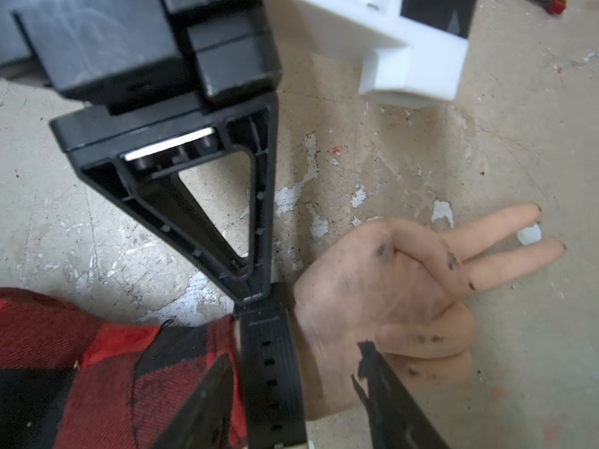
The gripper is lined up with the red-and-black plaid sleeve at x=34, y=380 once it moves ten centimetres to the left and one centimetre down.
